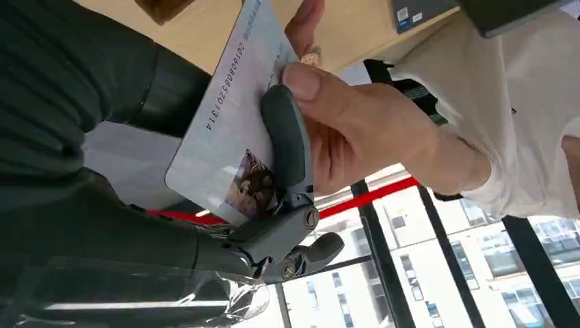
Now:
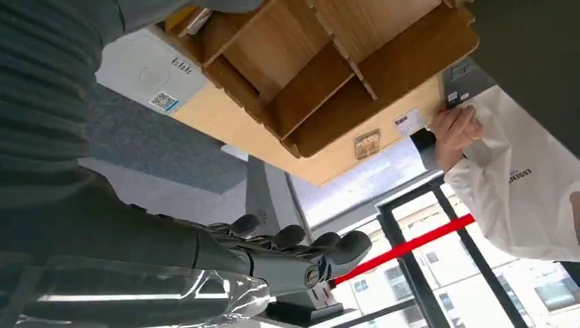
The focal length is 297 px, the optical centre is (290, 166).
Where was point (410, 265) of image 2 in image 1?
[373, 225]
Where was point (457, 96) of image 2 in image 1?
[408, 15]
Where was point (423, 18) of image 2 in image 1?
out of view
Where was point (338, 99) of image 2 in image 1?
out of view
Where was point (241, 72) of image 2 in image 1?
out of view
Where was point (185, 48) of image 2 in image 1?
out of view
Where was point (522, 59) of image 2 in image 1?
out of view
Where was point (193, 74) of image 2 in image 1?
out of view
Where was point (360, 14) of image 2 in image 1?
out of view
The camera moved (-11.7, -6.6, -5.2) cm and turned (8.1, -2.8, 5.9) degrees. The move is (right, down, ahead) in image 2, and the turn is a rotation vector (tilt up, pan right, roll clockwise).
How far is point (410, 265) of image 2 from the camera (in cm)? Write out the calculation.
Match in image 1: (373, 225)
Lens distortion: small
With the camera's turn undone = (373, 225) rotated by (-8.1, 2.8, -5.9) degrees = (401, 261)
Shift in x = 401 − 410 = -9 px, too small to triangulate
Depth by eye ≈ 320.1 cm
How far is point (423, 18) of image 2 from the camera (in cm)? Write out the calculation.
Match in image 1: out of view, so can't triangulate
Depth by eye ≈ 28.0 cm
